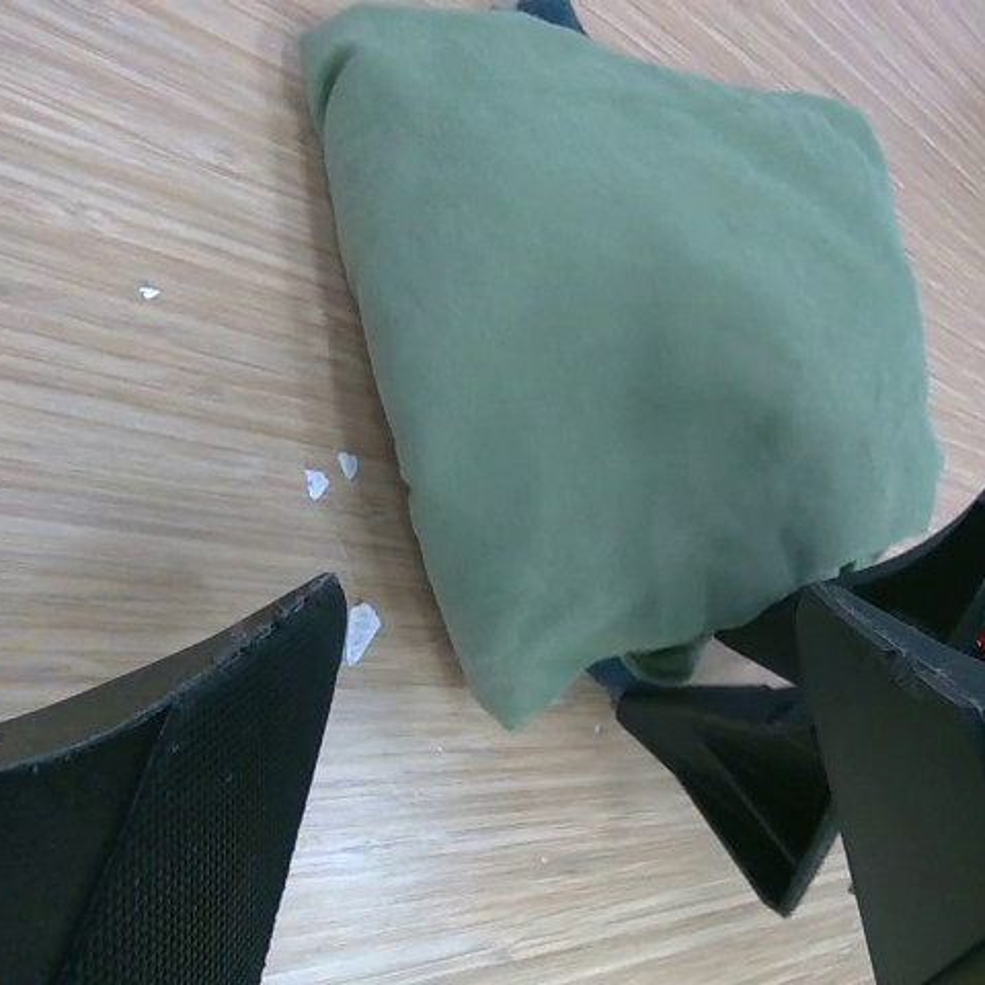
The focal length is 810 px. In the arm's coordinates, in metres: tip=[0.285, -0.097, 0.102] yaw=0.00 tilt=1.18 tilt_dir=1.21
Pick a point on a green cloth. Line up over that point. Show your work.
Green cloth: at (631, 278)
Where the gripper would land: (361, 607)
Error right in the image: about 0.066 m
Error up in the image: about 0.101 m
Image right, in the arm's axes = (cos(yaw), sin(yaw)) = (cos(0.00), sin(0.00)) = (1.000, 0.000)
Image up, in the arm's axes = (-sin(yaw), cos(yaw)) = (0.000, 1.000)
Move = error right * image right + error up * image up = 0.066 * (1.000, 0.000) + 0.101 * (0.000, 1.000) = (0.066, 0.101) m
New position = tip + move = (0.285, -0.097) + (0.066, 0.101) = (0.351, 0.004) m
Distance to move = sqrt(0.066^2 + 0.101^2) = 0.121 m
Lined up before the move (within 0.02 m)? 0.121 >= 0.02, so no
